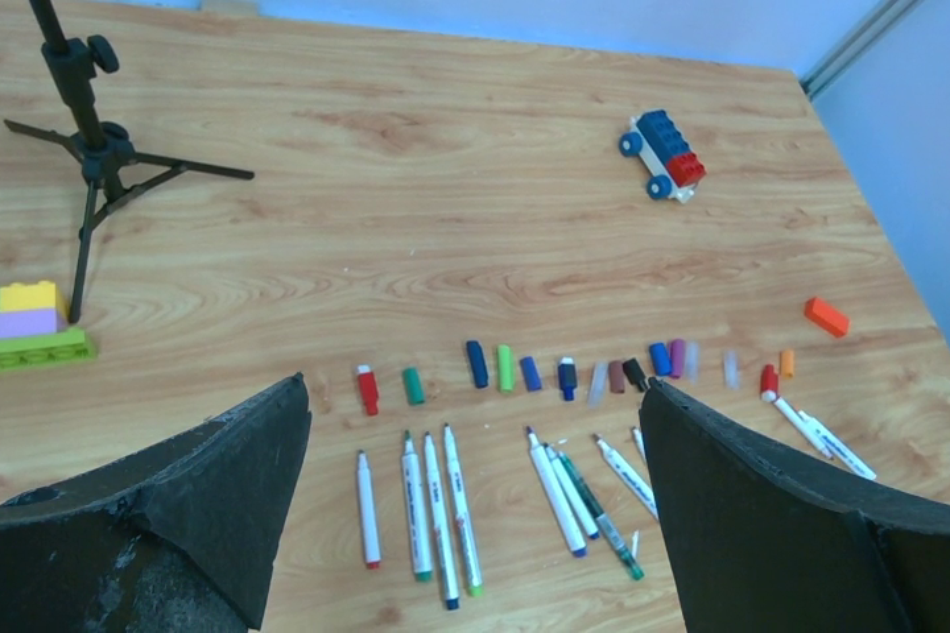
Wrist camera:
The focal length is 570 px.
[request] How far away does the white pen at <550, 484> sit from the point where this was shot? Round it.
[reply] 47 centimeters
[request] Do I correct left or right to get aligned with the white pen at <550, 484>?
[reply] right
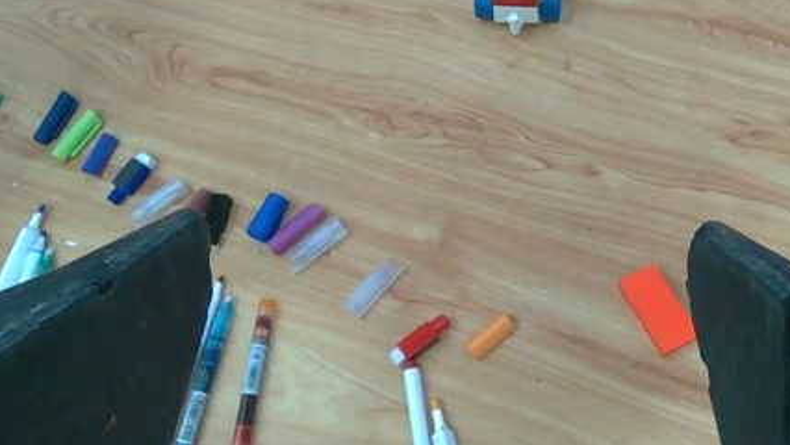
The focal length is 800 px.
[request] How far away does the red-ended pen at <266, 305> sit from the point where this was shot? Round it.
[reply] 50 centimeters
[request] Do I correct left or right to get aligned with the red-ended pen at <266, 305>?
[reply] left
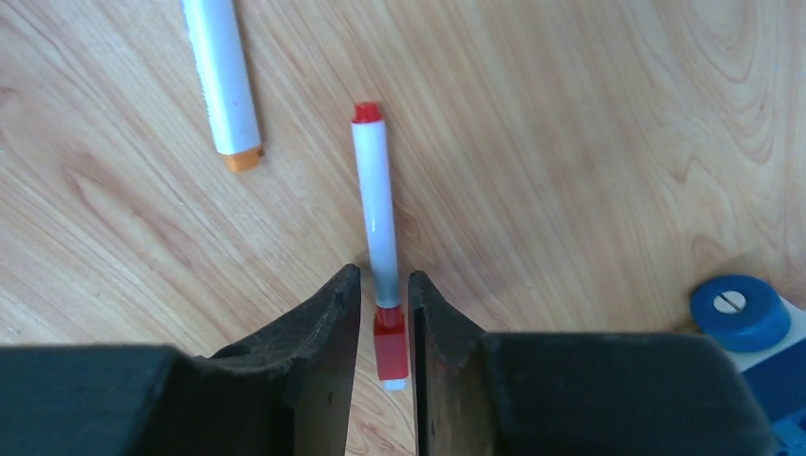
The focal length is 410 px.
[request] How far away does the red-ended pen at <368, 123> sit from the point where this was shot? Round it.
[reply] 12 centimeters
